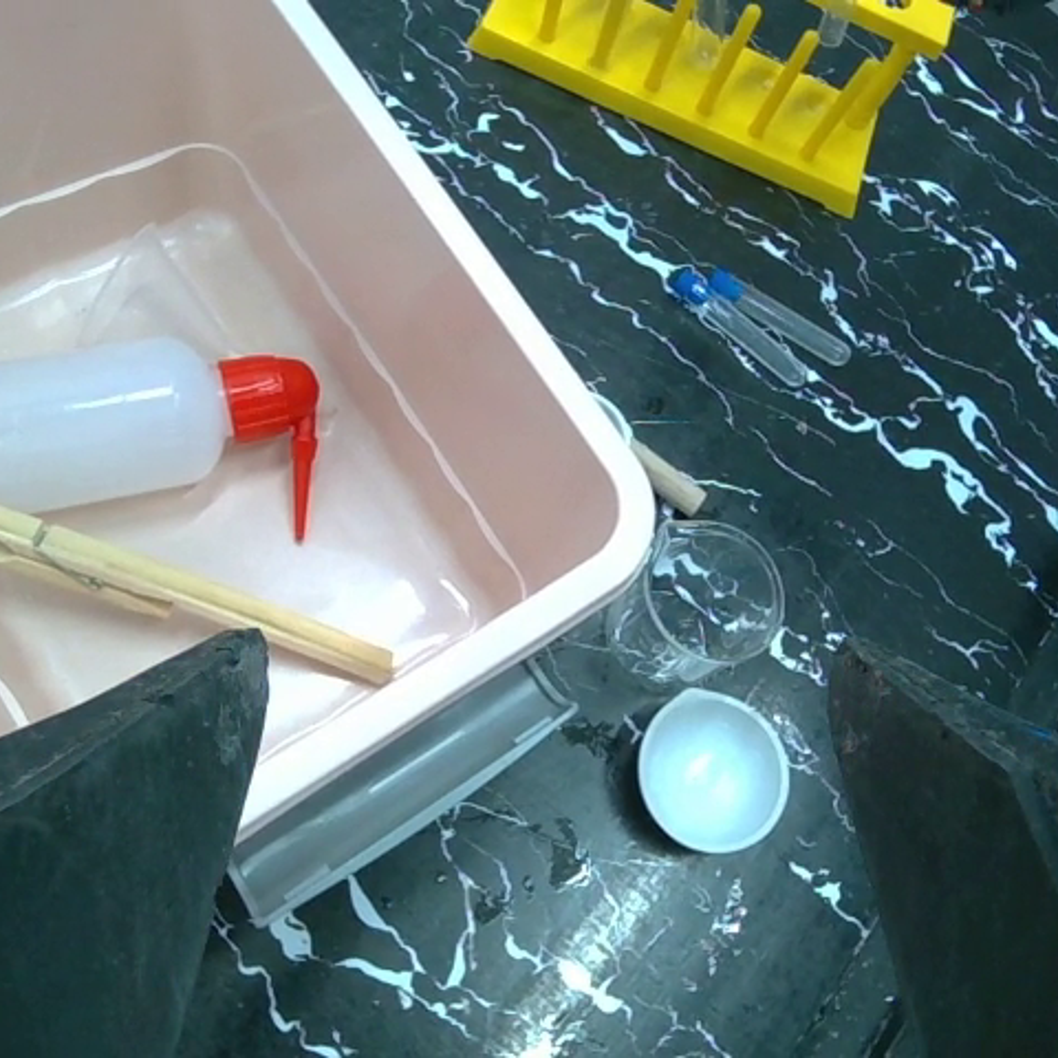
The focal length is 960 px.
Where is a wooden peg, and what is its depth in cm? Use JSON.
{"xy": [148, 585], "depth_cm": 34.9}
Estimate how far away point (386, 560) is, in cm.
41.1
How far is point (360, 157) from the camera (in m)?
0.321
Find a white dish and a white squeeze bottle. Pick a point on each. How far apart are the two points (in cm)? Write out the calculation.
White dish: pixel (710, 770), depth ≈ 39.9 cm
White squeeze bottle: pixel (80, 422), depth ≈ 35.0 cm
Gap across the image ≈ 27.8 cm
Depth gap = 39.9 - 35.0 = 4.9 cm
Distance = sqrt(gap across the image^2 + depth gap^2) = sqrt(27.8^2 + 4.9^2) = 28.2 cm
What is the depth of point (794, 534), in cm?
46.6
